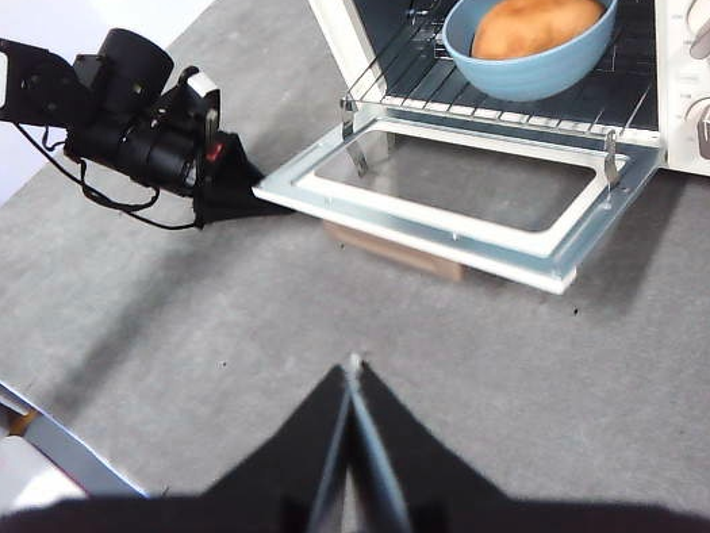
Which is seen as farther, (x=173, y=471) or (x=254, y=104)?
(x=254, y=104)

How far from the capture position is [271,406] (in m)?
0.478

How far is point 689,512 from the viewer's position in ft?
1.092

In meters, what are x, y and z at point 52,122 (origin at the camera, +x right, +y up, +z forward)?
(-0.241, 0.115, 0.486)

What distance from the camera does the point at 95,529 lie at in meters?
0.054

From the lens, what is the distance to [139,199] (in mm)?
731

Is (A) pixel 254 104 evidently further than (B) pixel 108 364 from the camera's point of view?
Yes

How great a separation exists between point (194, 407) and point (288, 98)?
414 mm

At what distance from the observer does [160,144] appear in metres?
0.527

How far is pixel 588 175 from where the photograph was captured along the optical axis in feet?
1.618

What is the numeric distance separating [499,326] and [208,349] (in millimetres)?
254

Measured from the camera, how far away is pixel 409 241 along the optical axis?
435 mm

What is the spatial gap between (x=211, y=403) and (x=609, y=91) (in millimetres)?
397

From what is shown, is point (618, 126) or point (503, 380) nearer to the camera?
point (503, 380)

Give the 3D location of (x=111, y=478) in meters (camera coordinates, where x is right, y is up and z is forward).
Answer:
(-0.195, -0.169, 0.492)

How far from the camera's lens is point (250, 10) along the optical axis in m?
0.959
